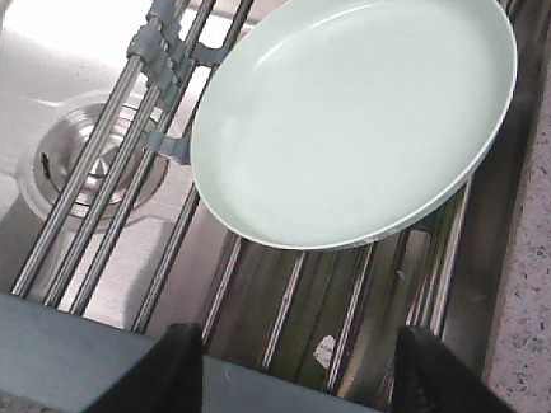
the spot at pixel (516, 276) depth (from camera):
26.8 centimetres
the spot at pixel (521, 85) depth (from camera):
32.8 centimetres
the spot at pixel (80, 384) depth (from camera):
24.8 centimetres
